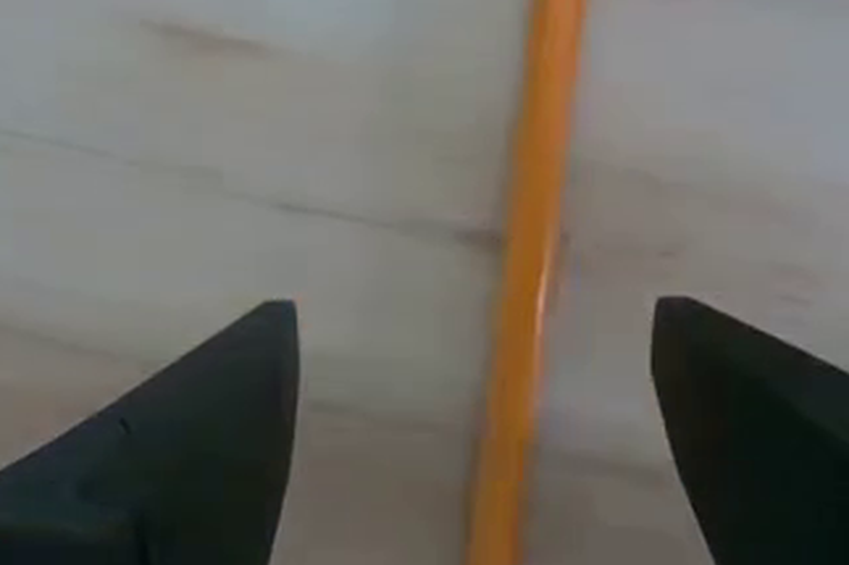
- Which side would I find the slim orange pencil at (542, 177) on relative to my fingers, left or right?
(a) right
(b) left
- a
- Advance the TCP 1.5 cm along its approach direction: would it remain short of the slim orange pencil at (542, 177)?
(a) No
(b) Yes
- b
